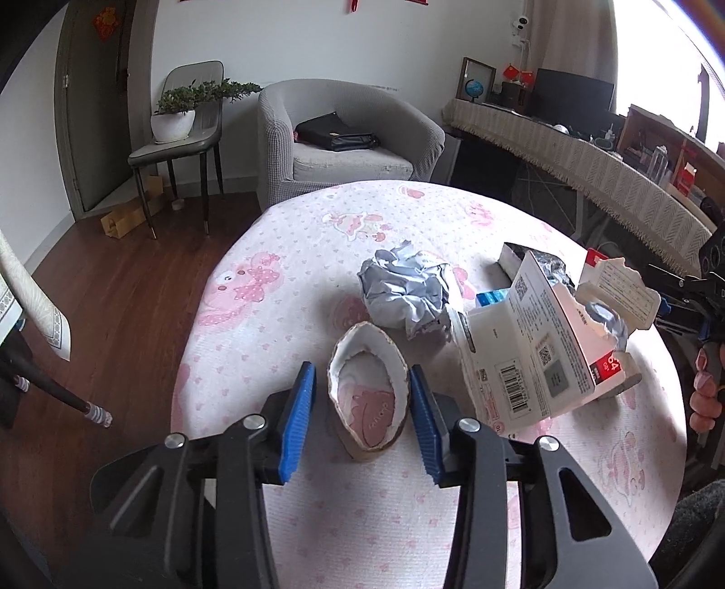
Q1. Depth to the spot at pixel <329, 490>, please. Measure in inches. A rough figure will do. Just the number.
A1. 4

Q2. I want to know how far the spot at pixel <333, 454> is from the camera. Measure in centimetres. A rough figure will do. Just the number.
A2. 10

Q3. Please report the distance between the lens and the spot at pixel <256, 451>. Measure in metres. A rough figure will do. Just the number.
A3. 0.07

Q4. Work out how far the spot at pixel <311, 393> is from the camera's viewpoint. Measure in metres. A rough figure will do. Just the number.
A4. 0.11

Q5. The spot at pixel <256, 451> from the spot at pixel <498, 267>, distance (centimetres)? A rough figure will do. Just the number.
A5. 23

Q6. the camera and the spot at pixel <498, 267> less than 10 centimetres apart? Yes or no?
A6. no

